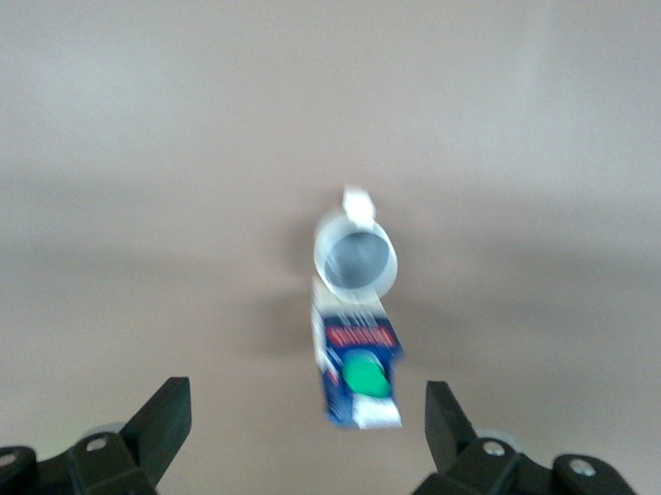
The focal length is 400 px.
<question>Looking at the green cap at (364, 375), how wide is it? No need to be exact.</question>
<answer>4 centimeters</answer>
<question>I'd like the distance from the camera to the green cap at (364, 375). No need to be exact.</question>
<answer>33 centimeters</answer>
